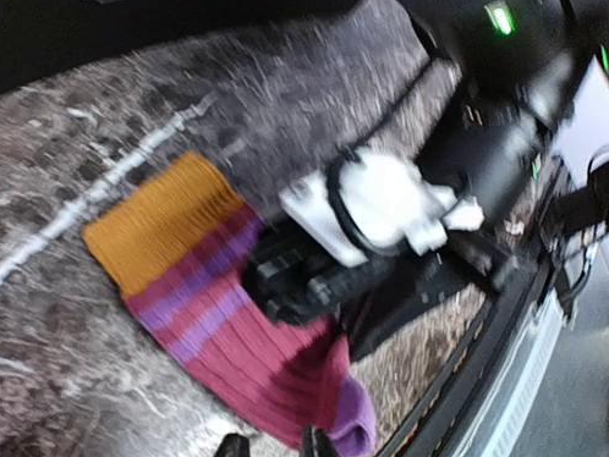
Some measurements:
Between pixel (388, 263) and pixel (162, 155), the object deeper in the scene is pixel (162, 155).
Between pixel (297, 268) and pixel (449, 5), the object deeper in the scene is pixel (297, 268).
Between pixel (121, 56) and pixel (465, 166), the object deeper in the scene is pixel (121, 56).
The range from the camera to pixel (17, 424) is 0.132 meters.
